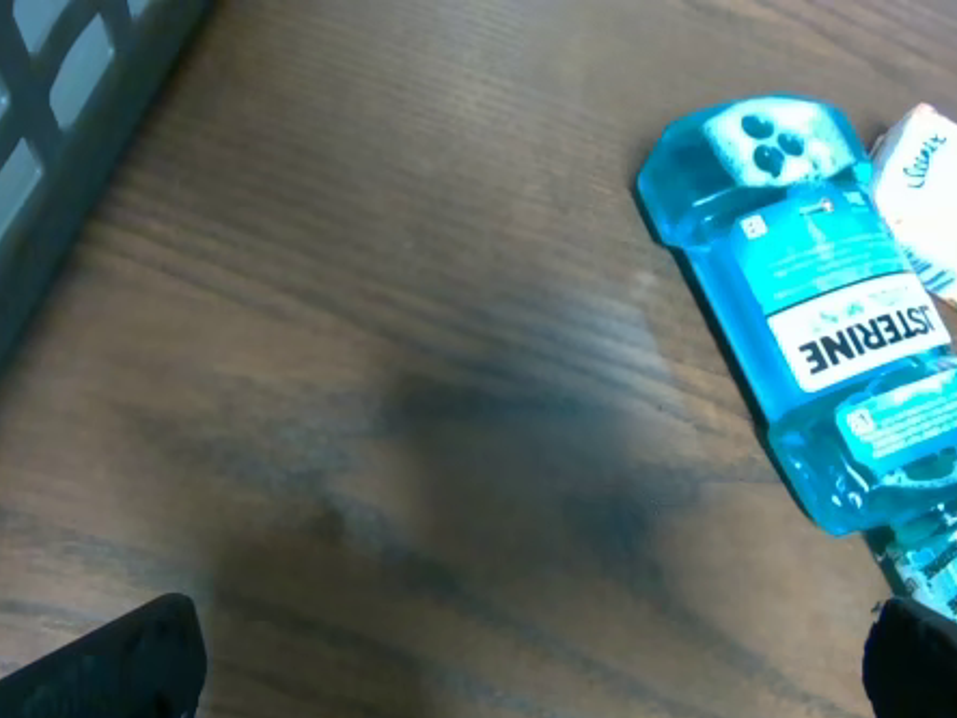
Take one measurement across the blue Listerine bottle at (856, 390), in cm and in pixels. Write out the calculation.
Actual span ~ 5.7 cm
Edges: (769, 438), (949, 340)
Span in the image = sqrt((949 - 769)**2 + (438 - 340)**2) = 205 px
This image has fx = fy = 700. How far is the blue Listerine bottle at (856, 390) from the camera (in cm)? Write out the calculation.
Depth = focal length * actual span / span in the image = 700 * 5.7 / 205 = 19.5 cm
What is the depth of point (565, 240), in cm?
23.0
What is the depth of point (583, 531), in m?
0.197
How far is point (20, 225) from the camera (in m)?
0.159
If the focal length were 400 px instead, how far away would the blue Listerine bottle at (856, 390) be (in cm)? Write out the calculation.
Depth = focal length * actual span / span in the image = 400 * 5.7 / 205 = 11.1 cm
